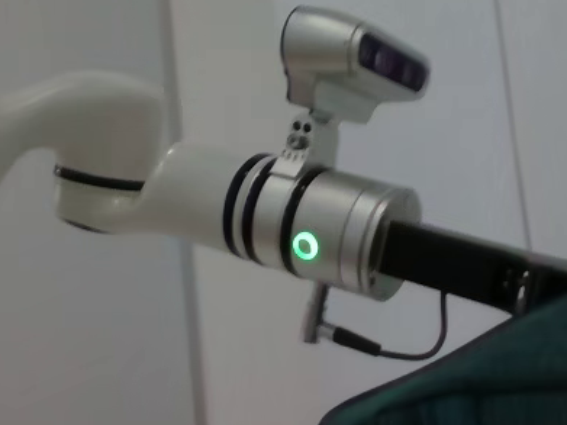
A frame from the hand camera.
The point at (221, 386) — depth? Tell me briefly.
Along the camera's viewing axis, the point at (221, 386) is 121.6 cm out.
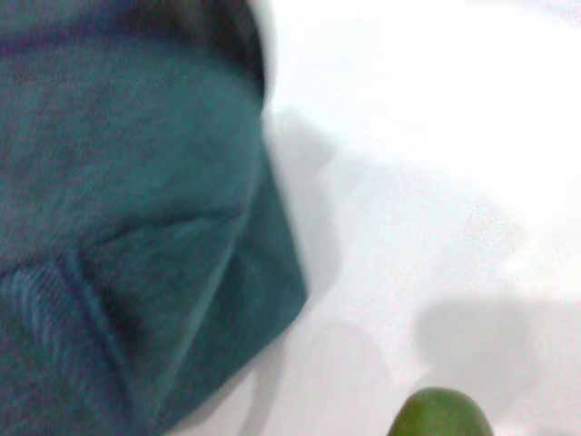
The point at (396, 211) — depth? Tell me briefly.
Along the camera's viewing axis, the point at (396, 211) is 31.5 cm out.
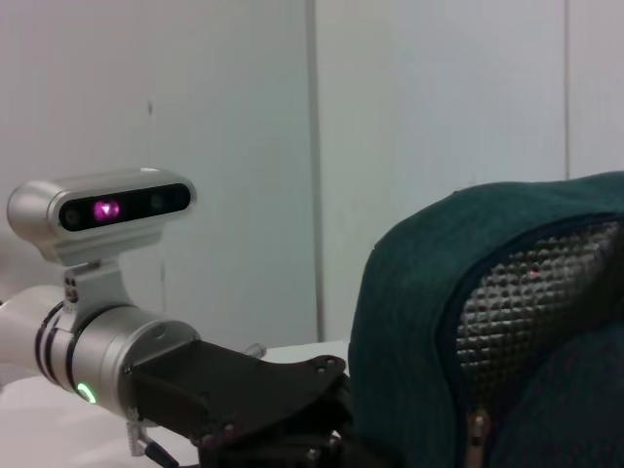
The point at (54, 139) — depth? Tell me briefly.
Along the camera's viewing axis, the point at (54, 139) is 105.5 cm out.
